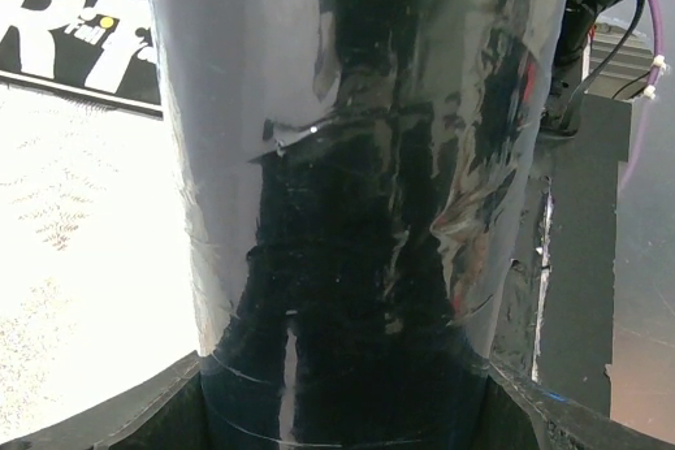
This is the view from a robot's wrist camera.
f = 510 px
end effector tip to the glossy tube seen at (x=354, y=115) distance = 92 millimeters
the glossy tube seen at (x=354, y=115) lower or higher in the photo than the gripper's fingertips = higher
